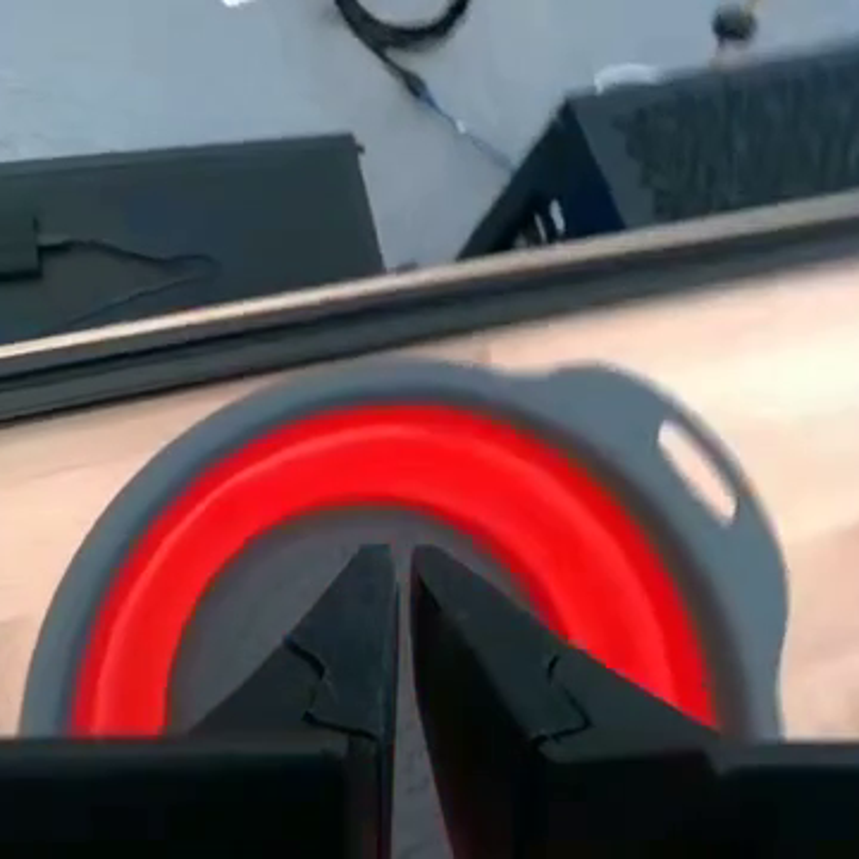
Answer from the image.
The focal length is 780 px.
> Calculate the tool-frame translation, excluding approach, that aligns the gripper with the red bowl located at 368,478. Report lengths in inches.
You'd move 0.1 inches to the right and 1.8 inches down.
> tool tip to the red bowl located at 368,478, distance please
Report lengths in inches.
It measures 5.8 inches.
